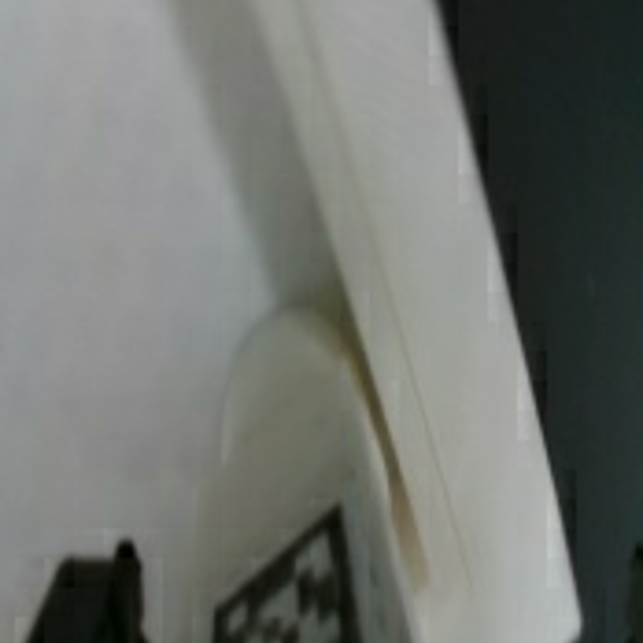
between the spot at (467, 327) and the spot at (585, 404) which is further from camera
Answer in a sentence.
For the spot at (467, 327) versus the spot at (585, 404), the deeper object is the spot at (585, 404).
How far does the camera sit from the spot at (371, 633) in inches? No need to be exact. Answer in a sentence.
The z-distance from the camera to the spot at (371, 633) is 3 in.
How distant is the spot at (467, 327) from the spot at (371, 633) in inches? No need to be exact. Answer in a sentence.
The direct distance between the spot at (371, 633) and the spot at (467, 327) works out to 2 in.
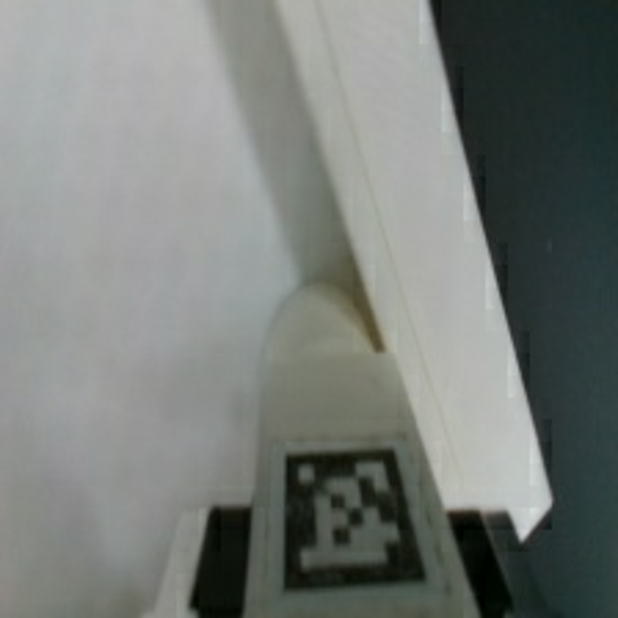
between the spot at (561, 462) and the spot at (393, 144) which is further from camera
Answer in a sentence.
For the spot at (561, 462) versus the spot at (393, 144), the deeper object is the spot at (561, 462).
How far does the camera sit from the spot at (31, 575) in inches? No need to be exact. Answer in a sentence.
The z-distance from the camera to the spot at (31, 575) is 5 in.
How distant is the spot at (561, 462) from the spot at (183, 285) in inches? No need to be exact. Answer in a sentence.
The direct distance between the spot at (183, 285) and the spot at (561, 462) works out to 5 in.
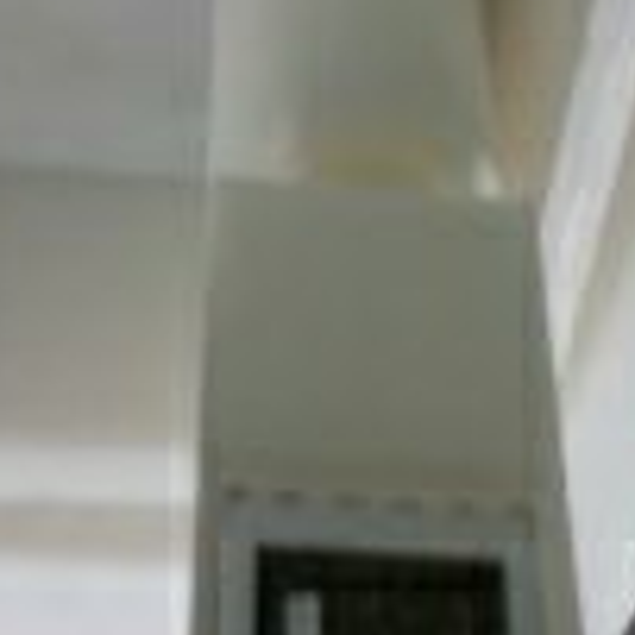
between the spot at (392, 141) and the spot at (91, 386) which is further from camera
Answer in a sentence.
For the spot at (392, 141) versus the spot at (91, 386), the deeper object is the spot at (91, 386).
How far does the camera sit from the spot at (273, 122) in inches? No need to be exact. Answer in a sentence.
The z-distance from the camera to the spot at (273, 122) is 4 in.
How distant is the spot at (392, 141) from the spot at (91, 386) in inches? No need to be exact. Answer in a sentence.
The direct distance between the spot at (91, 386) and the spot at (392, 141) works out to 2 in.
